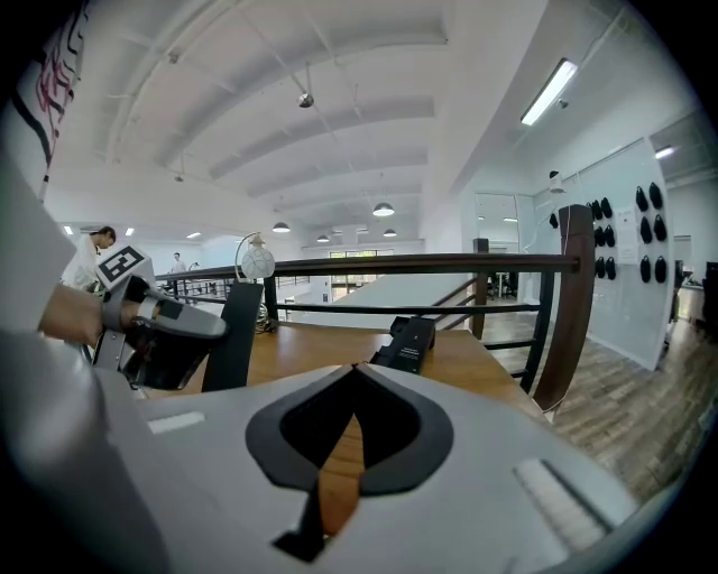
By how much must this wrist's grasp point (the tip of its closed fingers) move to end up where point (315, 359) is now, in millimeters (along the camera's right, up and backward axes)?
(-112, -176, -368)

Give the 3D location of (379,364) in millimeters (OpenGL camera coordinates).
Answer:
(57, -197, -381)

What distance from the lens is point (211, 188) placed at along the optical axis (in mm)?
4049

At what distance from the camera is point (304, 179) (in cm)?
451.4

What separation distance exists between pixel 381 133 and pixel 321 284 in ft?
20.230

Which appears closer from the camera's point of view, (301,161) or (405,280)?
(405,280)

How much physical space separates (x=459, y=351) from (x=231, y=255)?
7548mm

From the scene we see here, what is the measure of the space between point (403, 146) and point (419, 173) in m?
1.160

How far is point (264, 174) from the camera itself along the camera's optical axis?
13.221ft

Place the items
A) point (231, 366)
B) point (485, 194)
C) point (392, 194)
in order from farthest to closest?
1. point (392, 194)
2. point (485, 194)
3. point (231, 366)

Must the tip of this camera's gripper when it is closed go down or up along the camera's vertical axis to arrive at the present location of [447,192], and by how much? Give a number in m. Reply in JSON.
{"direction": "up", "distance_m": 1.665}

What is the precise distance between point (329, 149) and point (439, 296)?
3984mm

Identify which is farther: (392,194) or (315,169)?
(392,194)

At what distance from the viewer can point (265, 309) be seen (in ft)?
2.278

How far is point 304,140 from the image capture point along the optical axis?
10.052ft

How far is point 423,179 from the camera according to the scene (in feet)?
14.657

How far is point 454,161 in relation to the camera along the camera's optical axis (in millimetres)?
1996

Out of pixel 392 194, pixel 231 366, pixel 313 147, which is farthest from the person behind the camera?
pixel 392 194

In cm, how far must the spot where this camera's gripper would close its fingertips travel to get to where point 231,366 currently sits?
13.8

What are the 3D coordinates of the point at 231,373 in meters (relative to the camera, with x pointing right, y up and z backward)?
(-0.132, -0.098, -0.144)

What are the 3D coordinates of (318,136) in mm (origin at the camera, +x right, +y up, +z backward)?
(-819, 3184, -2972)

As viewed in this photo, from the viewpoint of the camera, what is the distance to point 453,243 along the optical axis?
3.272 metres

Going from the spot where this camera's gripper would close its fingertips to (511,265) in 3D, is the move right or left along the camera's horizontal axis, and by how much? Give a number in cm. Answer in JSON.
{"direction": "right", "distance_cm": 68.5}

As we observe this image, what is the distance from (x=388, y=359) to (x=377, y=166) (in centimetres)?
491.4

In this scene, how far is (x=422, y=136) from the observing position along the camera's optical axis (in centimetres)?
288.5

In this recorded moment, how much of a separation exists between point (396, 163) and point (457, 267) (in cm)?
445.9
